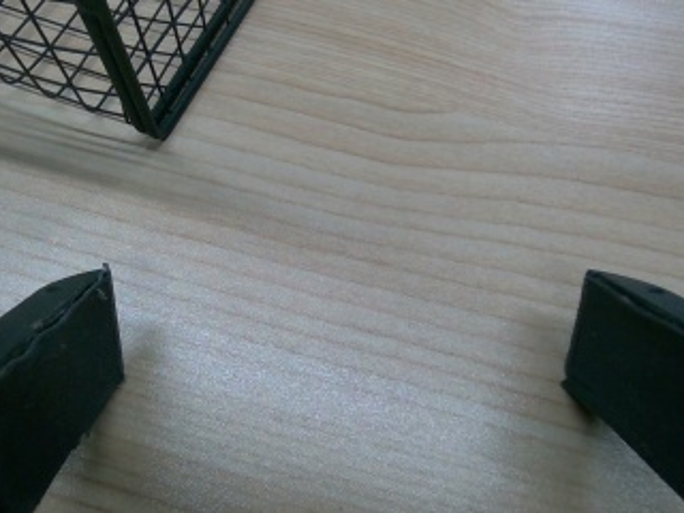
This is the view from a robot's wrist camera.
Quick one: the spot at pixel (355, 60) or the spot at pixel (125, 229), which is farther out from the camera?
Answer:
spot at pixel (355, 60)
What's the camera depth reading for the table near (407, 161) (mm)? Roughly is fine. Leave out the unit.
Answer:
121
How far apart are the table near (407, 161) and the spot at pixel (242, 201) in real space, point to point (mm)? Roughly is fine. Leave out the unit.
Answer:
43
what's the real distance the spot at pixel (195, 176) to the spot at pixel (526, 229)
I need it in mm. Roughly is fine. Leave out the unit.
Answer:
82
Does the spot at pixel (195, 176) sit beyond the 90 millimetres mark from the camera?
Answer:
yes
